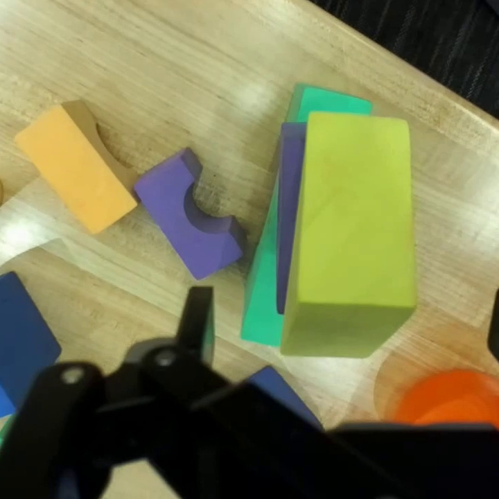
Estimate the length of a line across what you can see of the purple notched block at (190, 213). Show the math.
Actual size ~ 7.7 cm
Endpoints: (159, 164), (224, 267)
Apparent size = sqrt((224 - 159)**2 + (267 - 164)**2) = 122 px
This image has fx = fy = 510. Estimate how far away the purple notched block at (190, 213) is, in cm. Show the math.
Depth = focal length * actual size / apparent size = 510 * 7.7 / 122 = 32.2 cm
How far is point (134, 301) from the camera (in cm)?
38.6
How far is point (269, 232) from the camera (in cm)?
28.5
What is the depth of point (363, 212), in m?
0.167
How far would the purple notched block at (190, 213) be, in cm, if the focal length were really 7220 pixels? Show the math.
Depth = focal length * actual size / apparent size = 7220 * 7.7 / 122 = 455.7 cm
